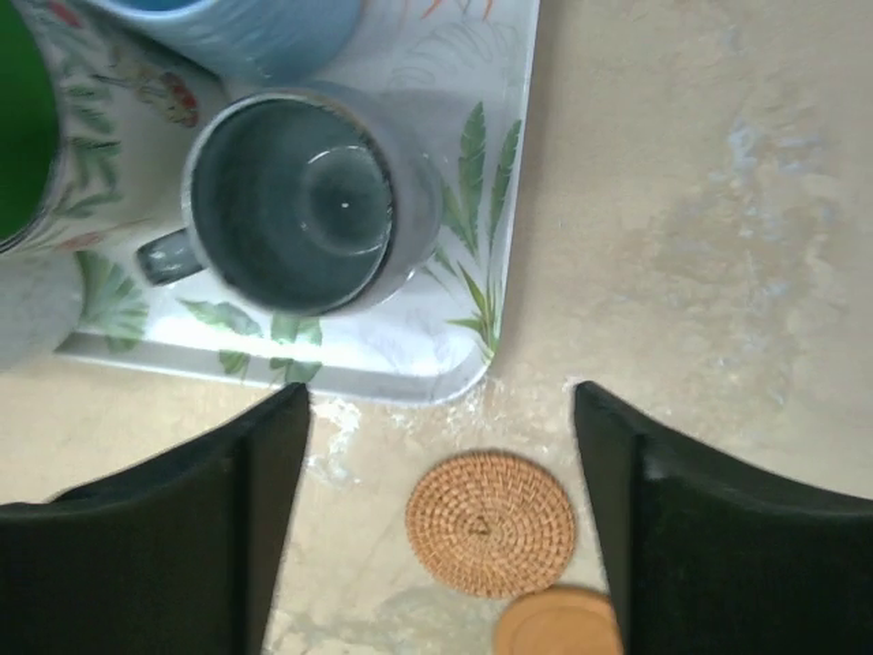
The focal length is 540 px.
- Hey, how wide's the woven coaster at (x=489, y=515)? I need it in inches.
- roughly 4 inches
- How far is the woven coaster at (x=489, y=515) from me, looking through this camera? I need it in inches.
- roughly 12 inches
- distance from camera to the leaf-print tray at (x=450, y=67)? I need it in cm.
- roughly 25 centimeters
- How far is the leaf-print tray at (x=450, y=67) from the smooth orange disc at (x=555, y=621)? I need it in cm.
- roughly 32 centimeters
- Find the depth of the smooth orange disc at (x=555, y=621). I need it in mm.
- roughly 324 millimeters
